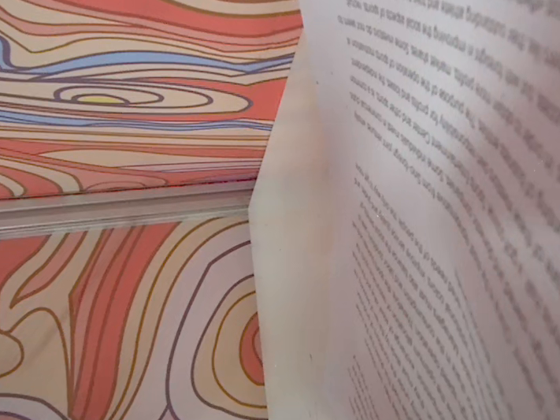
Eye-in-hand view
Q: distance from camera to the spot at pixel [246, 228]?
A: 0.759m.
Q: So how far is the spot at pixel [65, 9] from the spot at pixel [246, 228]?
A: 0.435m.
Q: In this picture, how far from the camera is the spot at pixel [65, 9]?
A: 0.354m.
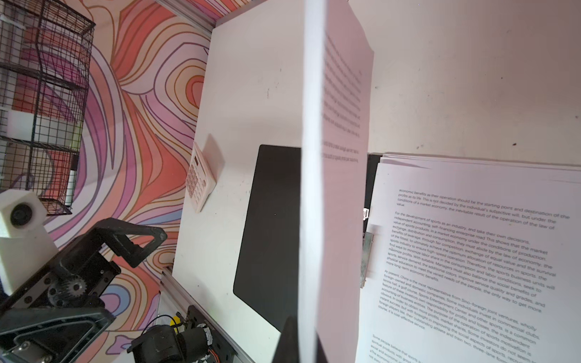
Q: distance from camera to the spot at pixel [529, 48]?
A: 0.246m.
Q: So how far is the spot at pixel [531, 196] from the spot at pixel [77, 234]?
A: 0.875m.
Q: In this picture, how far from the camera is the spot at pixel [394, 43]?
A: 0.345m.
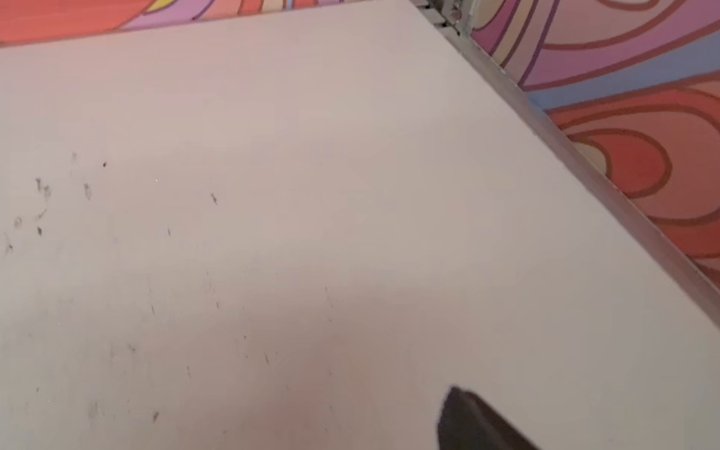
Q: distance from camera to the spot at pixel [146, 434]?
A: 0.198m.
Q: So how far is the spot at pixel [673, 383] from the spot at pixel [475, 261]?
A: 0.080m.
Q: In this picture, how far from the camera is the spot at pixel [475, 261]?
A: 0.282m.
